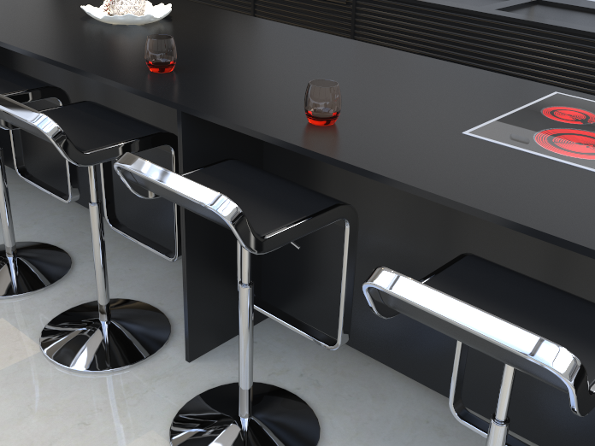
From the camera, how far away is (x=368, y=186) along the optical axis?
213 cm

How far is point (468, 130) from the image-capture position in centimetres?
195

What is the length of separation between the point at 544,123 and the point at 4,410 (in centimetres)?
172

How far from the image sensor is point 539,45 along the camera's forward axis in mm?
3359

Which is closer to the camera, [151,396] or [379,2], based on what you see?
[151,396]

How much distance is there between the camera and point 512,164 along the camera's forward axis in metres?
1.75

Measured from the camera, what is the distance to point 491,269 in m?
1.53

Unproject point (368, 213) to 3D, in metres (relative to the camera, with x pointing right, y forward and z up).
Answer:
(0.20, 2.16, 0.03)

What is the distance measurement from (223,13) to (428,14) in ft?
3.57

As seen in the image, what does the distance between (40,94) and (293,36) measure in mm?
942

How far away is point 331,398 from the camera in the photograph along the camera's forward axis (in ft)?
7.55

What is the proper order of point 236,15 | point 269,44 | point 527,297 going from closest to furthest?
point 527,297 < point 269,44 < point 236,15

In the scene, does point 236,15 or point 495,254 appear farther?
point 236,15

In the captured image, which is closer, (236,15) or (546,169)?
(546,169)

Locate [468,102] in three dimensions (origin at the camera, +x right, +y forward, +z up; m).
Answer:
(0.50, 2.18, 0.35)

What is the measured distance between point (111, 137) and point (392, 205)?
81 centimetres

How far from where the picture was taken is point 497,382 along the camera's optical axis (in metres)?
2.04

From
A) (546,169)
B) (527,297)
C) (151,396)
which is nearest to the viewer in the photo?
(527,297)

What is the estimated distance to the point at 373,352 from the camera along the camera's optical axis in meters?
2.33

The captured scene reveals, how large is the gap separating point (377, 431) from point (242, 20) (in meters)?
1.76

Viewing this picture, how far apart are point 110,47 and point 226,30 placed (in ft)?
1.64

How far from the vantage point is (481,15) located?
350 centimetres

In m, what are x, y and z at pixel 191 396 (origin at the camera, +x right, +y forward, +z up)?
(-0.32, 2.29, -0.52)
